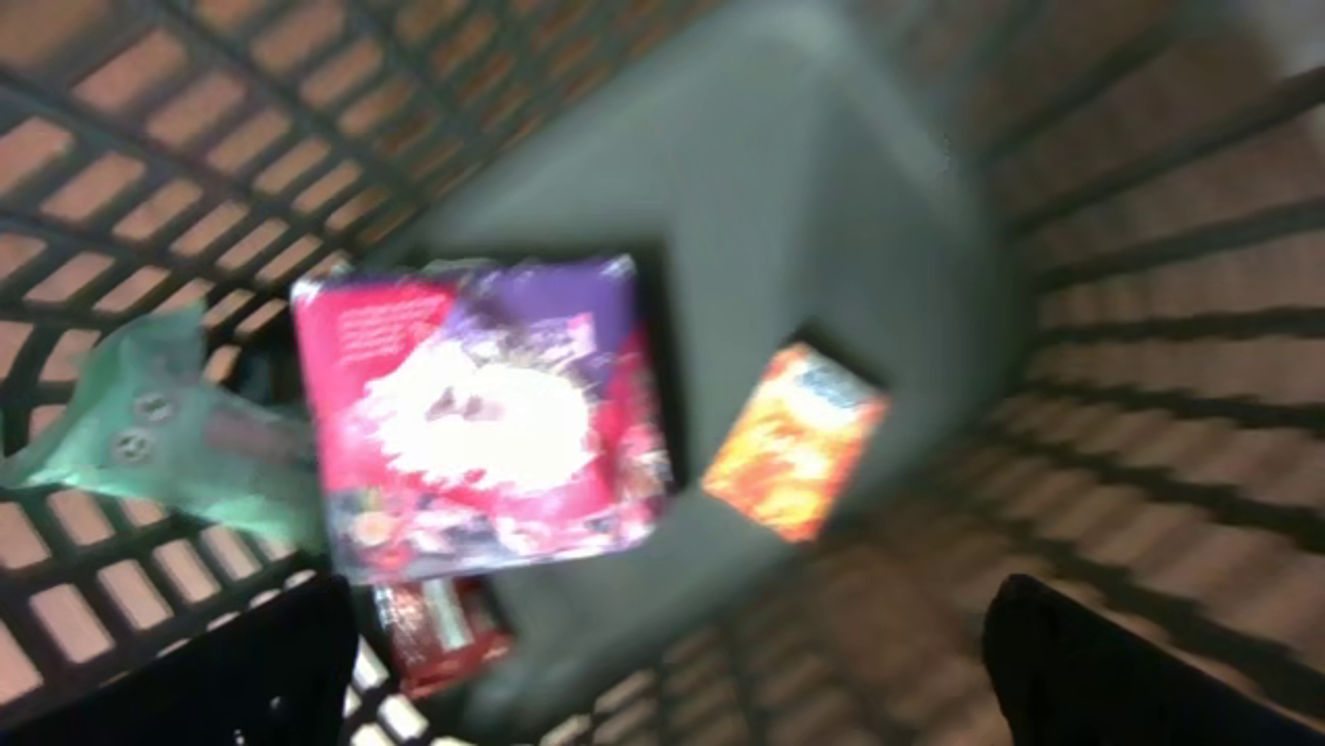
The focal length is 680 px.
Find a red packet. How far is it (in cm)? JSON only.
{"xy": [439, 622], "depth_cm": 30.5}
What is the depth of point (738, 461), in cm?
29.3
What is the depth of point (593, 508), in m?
0.256
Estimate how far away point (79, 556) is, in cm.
22.4
